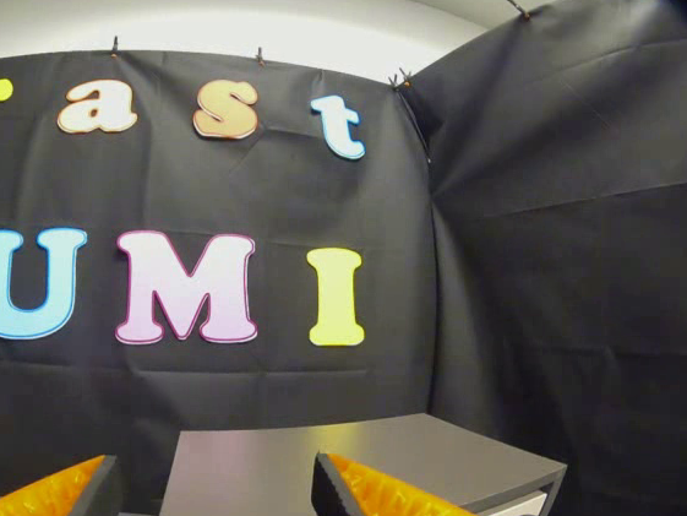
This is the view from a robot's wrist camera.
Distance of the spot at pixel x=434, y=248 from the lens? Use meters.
It's about 1.251 meters away.

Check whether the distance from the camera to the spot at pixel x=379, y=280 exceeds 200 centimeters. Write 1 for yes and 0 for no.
0

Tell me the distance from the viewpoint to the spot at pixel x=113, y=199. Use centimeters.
Its depth is about 90.8 centimeters.

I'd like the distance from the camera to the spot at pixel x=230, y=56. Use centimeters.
121.9 centimeters, roughly.

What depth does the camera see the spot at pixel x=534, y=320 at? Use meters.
Roughly 0.958 meters from the viewpoint.

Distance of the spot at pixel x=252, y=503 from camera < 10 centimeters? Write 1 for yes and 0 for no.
0

